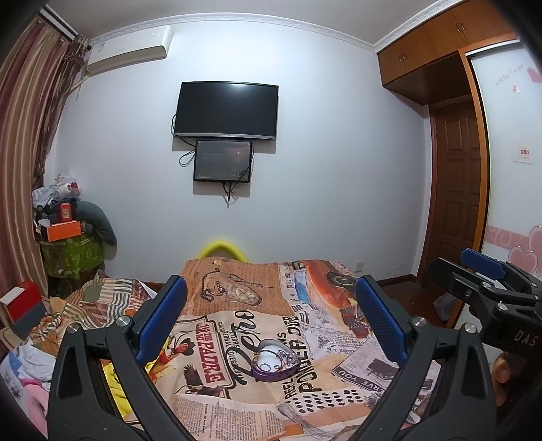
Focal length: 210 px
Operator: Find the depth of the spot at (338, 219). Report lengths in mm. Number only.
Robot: 1678
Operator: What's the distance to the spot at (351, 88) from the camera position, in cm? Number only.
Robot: 150.7
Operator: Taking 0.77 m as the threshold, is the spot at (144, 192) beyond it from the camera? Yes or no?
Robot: yes
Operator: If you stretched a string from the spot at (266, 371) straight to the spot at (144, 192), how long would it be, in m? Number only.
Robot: 1.476
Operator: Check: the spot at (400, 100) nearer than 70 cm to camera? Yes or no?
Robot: no
